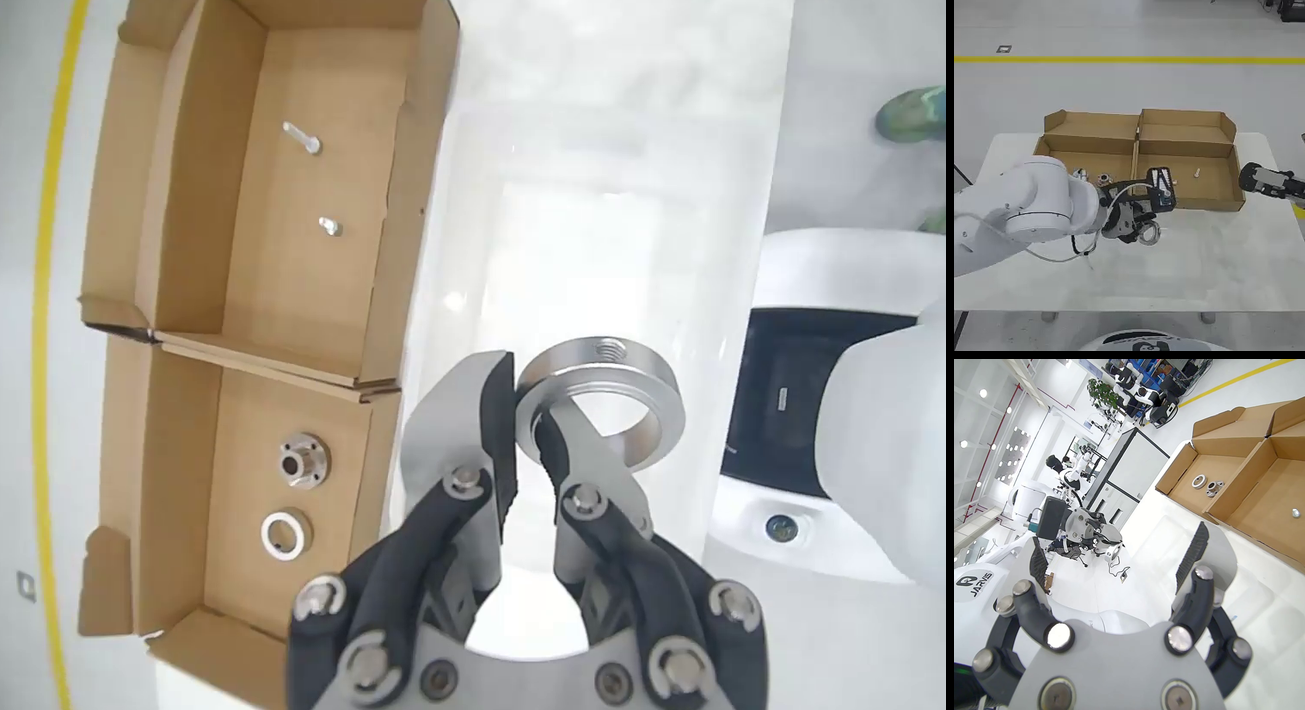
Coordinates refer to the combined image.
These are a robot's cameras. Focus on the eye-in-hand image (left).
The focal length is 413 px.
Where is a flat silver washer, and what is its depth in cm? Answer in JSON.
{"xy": [287, 532], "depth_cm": 41.6}
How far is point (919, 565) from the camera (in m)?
0.255
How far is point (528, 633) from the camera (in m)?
0.377
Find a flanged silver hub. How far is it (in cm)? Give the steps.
Position in the image: (304, 462)
Endpoints: (304, 433), (304, 488)
Size in the image = 488 - 433 = 55 px
Actual size ≈ 5.6 cm
Distance = focal length · actual size / size in the image = 413 · 5.6 / 55 = 42.1 cm
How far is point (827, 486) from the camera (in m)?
0.374
